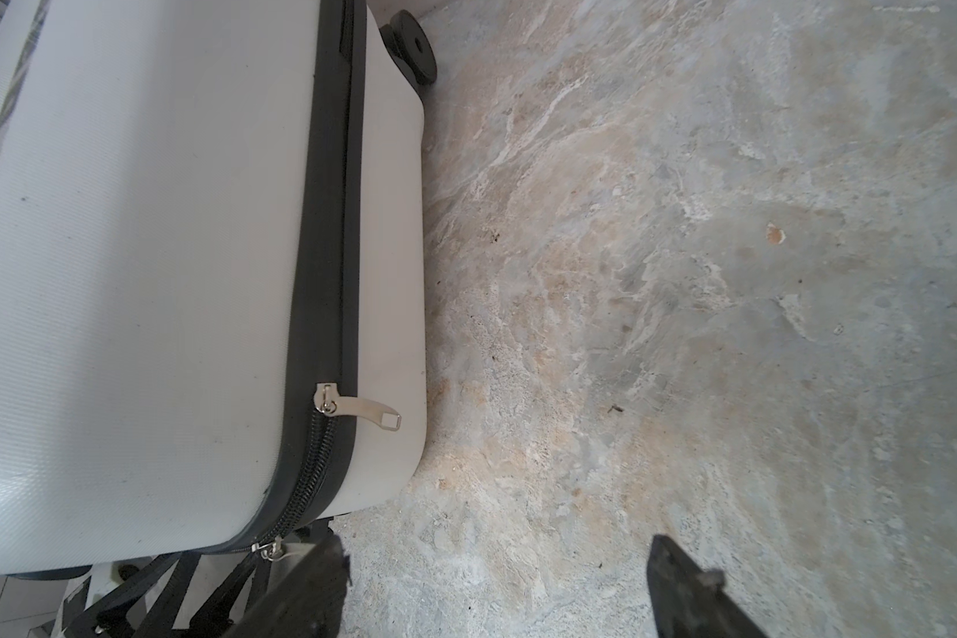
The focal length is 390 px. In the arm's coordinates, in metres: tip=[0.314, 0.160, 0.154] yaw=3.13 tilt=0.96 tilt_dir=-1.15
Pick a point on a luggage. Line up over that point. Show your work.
Luggage: at (133, 264)
Going straight down, the gripper lands at: (617, 525)
Offset right in the picture: about -0.112 m
Offset up in the picture: about 0.086 m
Picture right, in the arm's axes = (cos(yaw), sin(yaw)) = (cos(3.13), sin(3.13)) = (-1.000, 0.012)
Picture up, in the arm's axes = (-sin(yaw), cos(yaw)) = (-0.012, -1.000)
Move = offset right * picture right + offset up * picture up = -0.112 * (-1.000, 0.012) + 0.086 * (-0.012, -1.000) = (0.111, -0.087) m
New position = tip + move = (0.314, 0.160) + (0.111, -0.087) = (0.425, 0.073) m
Length of the move = sqrt(0.111^2 + (-0.087)^2) = 0.141 m
Lined up before moving (within 0.02 m)? 0.141 >= 0.02, so no
